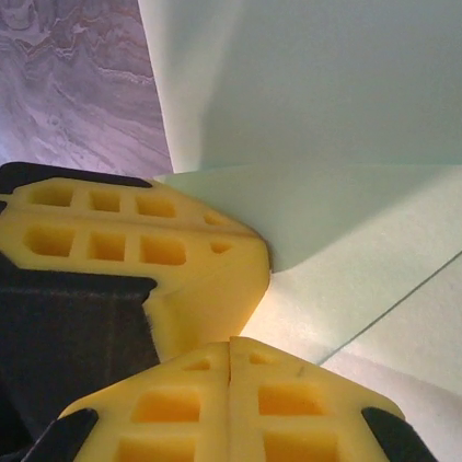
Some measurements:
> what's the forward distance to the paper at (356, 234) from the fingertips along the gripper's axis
0.9 centimetres
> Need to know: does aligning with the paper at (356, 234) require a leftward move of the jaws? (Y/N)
N
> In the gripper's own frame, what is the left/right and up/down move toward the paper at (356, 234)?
right by 2.7 centimetres, up by 2.7 centimetres
